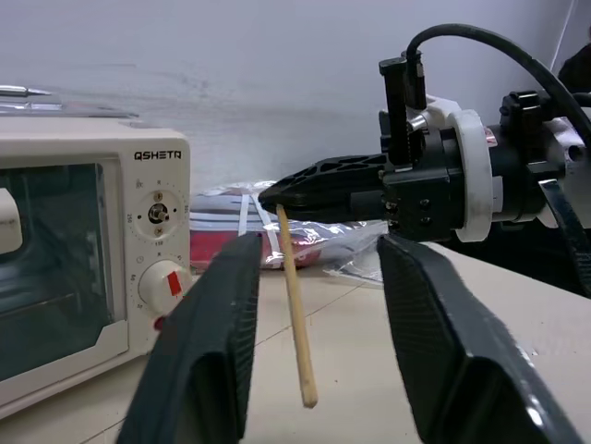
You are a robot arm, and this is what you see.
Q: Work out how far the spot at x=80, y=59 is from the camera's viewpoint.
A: Around 50.4 centimetres
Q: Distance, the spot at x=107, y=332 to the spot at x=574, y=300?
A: Around 60.6 centimetres
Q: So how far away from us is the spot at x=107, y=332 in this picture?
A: Around 25.2 centimetres
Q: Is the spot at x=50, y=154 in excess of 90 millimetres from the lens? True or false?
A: True
